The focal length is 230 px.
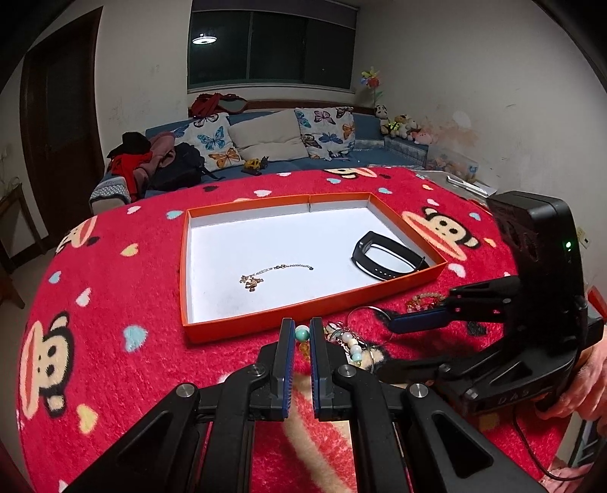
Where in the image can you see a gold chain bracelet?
(252, 282)

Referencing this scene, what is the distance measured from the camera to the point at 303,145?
171.8 centimetres

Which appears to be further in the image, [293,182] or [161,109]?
[161,109]

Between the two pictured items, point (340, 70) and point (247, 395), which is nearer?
point (247, 395)

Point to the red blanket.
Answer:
(114,372)

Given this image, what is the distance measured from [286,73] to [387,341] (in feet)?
9.70

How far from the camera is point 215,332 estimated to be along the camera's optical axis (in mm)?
175

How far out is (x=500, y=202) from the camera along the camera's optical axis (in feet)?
0.36

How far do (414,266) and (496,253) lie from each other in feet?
0.71

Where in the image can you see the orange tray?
(243,326)

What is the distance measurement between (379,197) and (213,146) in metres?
1.43

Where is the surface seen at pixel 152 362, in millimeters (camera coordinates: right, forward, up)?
(-134, 160, -87)

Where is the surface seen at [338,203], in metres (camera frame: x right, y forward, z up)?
(0.056, 0.368, 0.099)

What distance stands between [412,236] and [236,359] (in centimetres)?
27.4

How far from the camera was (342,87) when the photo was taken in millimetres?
2398

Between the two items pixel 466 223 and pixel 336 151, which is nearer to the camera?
pixel 466 223

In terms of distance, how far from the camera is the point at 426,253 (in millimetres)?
285

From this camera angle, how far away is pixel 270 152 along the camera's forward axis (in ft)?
5.14

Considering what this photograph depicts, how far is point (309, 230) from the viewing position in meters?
0.32

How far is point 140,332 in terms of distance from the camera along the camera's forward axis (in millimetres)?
179
